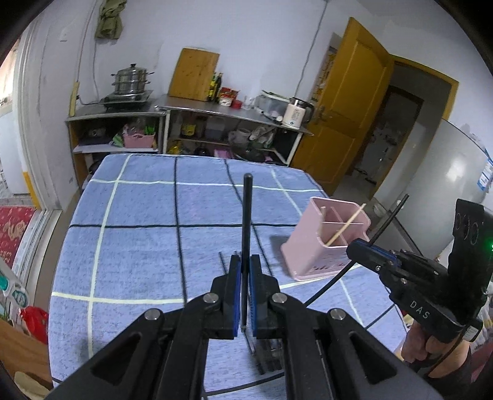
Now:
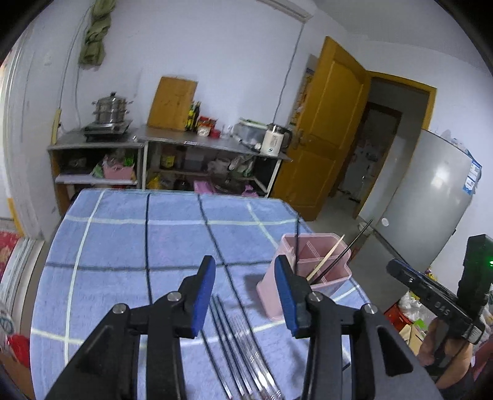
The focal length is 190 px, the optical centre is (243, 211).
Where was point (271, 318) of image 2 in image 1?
[295, 278]
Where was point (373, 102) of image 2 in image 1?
[395, 85]
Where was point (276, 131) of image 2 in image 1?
[298, 105]
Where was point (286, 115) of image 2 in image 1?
[307, 90]
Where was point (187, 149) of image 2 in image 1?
[208, 119]
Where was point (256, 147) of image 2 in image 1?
[278, 119]
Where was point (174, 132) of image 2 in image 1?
[195, 102]
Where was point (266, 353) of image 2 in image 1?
hidden
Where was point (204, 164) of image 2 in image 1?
[224, 134]
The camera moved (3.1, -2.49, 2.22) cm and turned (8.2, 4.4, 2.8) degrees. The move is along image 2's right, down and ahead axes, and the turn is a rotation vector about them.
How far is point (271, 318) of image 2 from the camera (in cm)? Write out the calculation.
Same point in image 1: (295, 278)
Lens distortion: too large to triangulate
Estimated depth ≈ 31.7 cm
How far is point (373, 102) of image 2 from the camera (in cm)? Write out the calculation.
Same point in image 1: (395, 85)
Lens distortion: too large to triangulate
Estimated depth ≈ 228.4 cm
